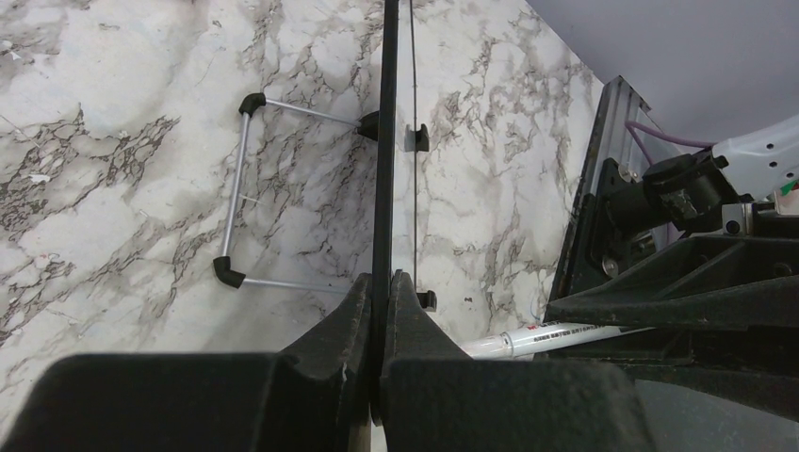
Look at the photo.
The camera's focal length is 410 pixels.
[request] Range to the white marker at (x=530, y=339)?
[reply] 15.3 cm
[request] What side-to-side motion aligns the claw with the white marker at (x=530, y=339)?
[reply] Right: 5.5 cm
